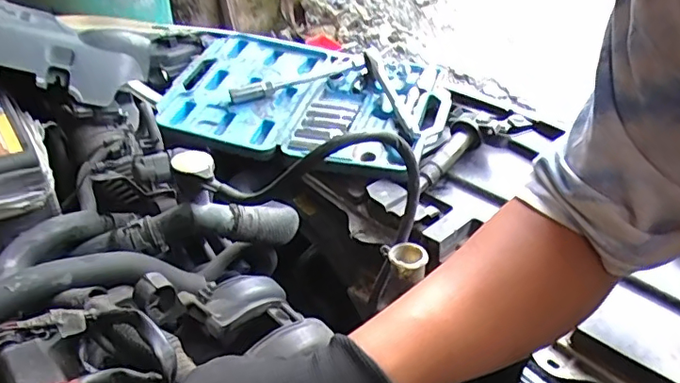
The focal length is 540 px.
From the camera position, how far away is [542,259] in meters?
0.340

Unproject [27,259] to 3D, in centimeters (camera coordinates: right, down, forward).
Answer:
(-29.8, 6.5, 51.1)

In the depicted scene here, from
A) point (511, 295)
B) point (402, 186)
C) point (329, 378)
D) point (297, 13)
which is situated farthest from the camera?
point (297, 13)

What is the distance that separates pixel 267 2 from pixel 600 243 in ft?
8.645

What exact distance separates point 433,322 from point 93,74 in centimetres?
55.6

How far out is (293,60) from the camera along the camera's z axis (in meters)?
0.835

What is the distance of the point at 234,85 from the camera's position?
77.5 centimetres

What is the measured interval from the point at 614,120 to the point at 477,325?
0.469ft

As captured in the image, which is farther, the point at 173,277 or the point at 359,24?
the point at 359,24

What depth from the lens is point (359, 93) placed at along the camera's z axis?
2.525ft

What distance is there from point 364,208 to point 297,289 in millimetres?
151

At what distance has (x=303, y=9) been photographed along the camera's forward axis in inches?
111.43

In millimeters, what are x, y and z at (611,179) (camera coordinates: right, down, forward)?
(161, -7, 318)

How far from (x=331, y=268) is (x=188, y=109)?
0.978 ft

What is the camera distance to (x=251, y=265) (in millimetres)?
637

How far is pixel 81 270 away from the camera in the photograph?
46.9 cm

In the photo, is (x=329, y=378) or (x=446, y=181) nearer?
(x=329, y=378)

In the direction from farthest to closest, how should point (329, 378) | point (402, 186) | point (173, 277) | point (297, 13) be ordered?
point (297, 13), point (402, 186), point (173, 277), point (329, 378)

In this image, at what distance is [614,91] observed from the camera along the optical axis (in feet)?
1.008

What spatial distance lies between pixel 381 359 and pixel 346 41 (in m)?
2.632

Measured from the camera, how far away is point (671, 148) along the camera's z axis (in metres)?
0.290

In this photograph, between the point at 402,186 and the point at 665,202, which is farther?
the point at 402,186

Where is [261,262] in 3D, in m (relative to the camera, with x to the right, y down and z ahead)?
(-0.095, 0.086, 0.645)
